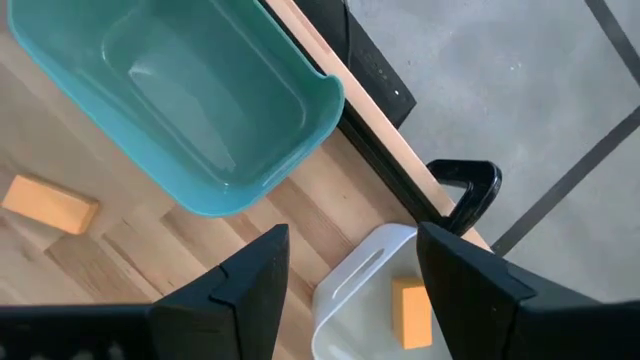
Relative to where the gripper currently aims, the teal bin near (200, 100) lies 125 mm left and 21 mm up.
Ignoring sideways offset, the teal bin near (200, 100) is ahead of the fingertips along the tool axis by 208 mm.
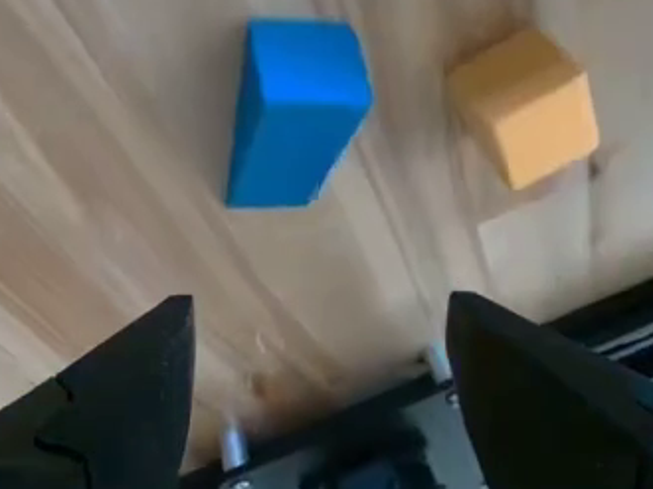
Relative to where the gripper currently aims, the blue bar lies 3 mm left and 22 mm up.
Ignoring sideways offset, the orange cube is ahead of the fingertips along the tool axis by 78 mm.
